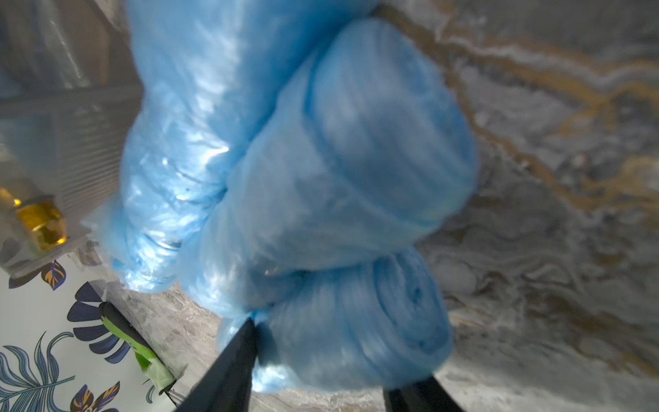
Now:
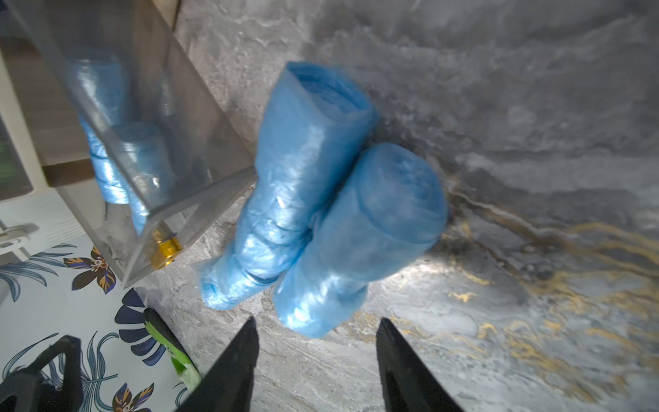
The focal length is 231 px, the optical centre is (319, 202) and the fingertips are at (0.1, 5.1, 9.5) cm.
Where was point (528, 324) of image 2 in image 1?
[560, 265]
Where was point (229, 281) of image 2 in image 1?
[127, 248]
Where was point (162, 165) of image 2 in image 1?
out of view
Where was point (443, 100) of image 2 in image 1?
out of view
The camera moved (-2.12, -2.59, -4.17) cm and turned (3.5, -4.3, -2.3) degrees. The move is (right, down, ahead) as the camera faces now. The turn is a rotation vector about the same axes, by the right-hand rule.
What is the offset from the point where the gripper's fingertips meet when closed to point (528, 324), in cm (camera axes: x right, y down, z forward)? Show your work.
Same point in image 1: (560, 265)
Lens distortion: small
With the camera's turn undone = (560, 265) rotated by (-3.5, 4.3, 2.3) degrees = (602, 298)
Disparity in x = 602 - 528 = 74 px
Pixels from centre = 602 - 319 = 283 px
Depth = (focal length * move right - pixels from centre * move ahead) / disparity = (231 * (-2.12) - 283 * (-4.17)) / 74 = (-489.72 - (-1180.11)) / 74 = 690.39 / 74 = 9.3 cm
Right of the camera: about 8.4 cm
Down from the camera: about 4.6 cm
Offset = (right, down, depth) - fingertips = (8.4, 4.6, 9.3) - (0.1, 5.1, 9.5) = (8.3, -0.5, -0.2) cm
Is that point where the fingertips would close? no
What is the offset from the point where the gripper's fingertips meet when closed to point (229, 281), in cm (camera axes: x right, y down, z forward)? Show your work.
Same point in image 1: (127, 248)
Lens distortion: small
With the camera's turn undone = (127, 248) rotated by (-3.5, 4.3, 2.3) degrees = (151, 253)
Disparity in x = 151 - 229 = -78 px
Pixels from centre = 151 - 319 = -168 px
Depth = (focal length * move right - pixels from centre * move ahead) / disparity = (231 * (-2.12) - (-168) * (-4.17)) / (-78) = (-489.72 - 700.56) / (-78) = -1190.28 / (-78) = 15.3 cm
Right of the camera: about -6.0 cm
Down from the camera: about 4.9 cm
Offset = (right, down, depth) - fingertips = (-6.0, 4.9, 15.3) - (0.1, 5.1, 9.5) = (-6.1, -0.2, 5.8) cm
Is that point where the fingertips would close? no
